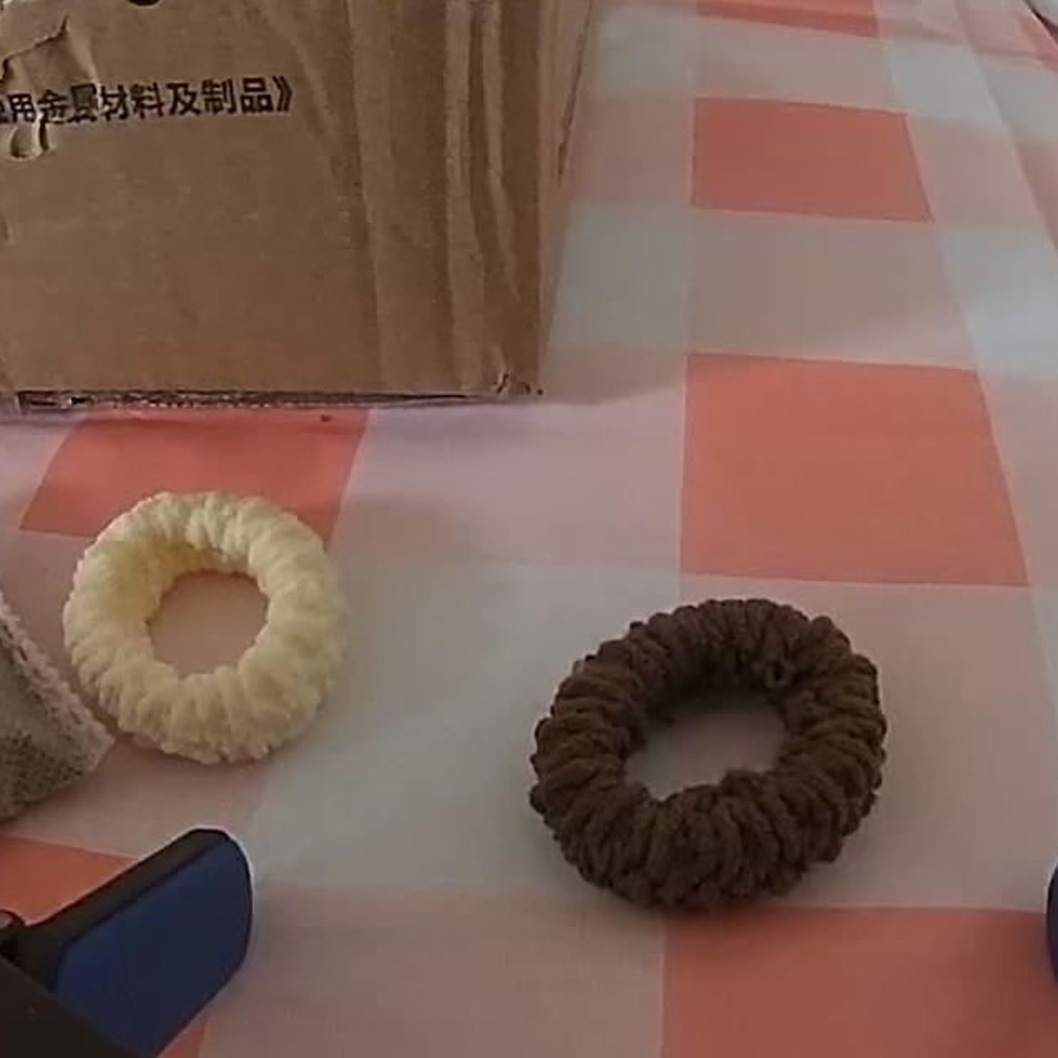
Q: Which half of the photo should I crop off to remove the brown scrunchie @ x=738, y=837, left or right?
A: right
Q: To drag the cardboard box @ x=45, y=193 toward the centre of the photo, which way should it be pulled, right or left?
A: right
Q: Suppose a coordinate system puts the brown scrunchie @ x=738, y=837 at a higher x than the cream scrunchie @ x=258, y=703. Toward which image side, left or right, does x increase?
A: right
